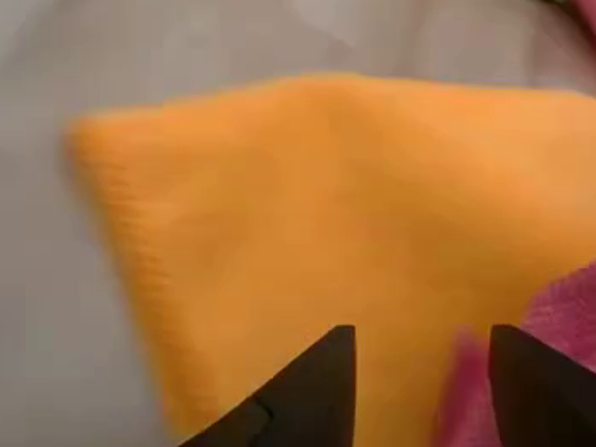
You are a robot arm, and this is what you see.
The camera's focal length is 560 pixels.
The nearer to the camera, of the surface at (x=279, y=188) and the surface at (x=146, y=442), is the surface at (x=146, y=442).
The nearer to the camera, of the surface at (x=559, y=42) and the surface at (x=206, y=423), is the surface at (x=206, y=423).
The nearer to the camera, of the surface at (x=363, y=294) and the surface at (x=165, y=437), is the surface at (x=165, y=437).
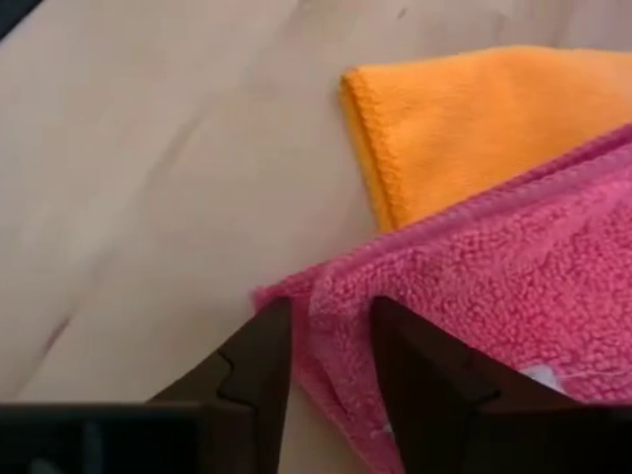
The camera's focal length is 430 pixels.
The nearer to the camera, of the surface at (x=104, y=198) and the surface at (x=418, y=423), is the surface at (x=418, y=423).
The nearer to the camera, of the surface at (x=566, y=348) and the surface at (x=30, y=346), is the surface at (x=30, y=346).
